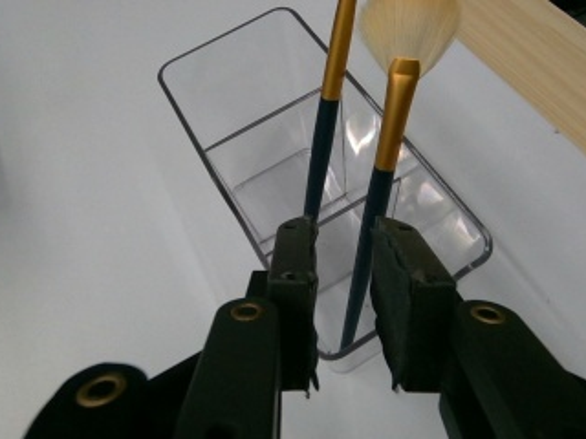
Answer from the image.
(1) Which of these two is further from the camera: the spot at (94, 304), the spot at (39, 83)? Format: JSON
Solution: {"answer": "spot at (39, 83)"}
(2) I'd like to know which is nearer the camera: the spot at (96, 61) or the spot at (387, 235). Format: JSON
Solution: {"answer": "spot at (387, 235)"}
(3) depth check: the spot at (270, 209) beyond the spot at (13, 86)? Format: JSON
Solution: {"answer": false}
(4) please estimate depth for the spot at (583, 330)
Report lengths in cm. Format: JSON
Solution: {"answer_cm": 19.3}
(5) How far is it from the spot at (583, 330) over to the spot at (39, 83)? Report lengths in cm. Format: JSON
Solution: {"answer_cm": 40.2}
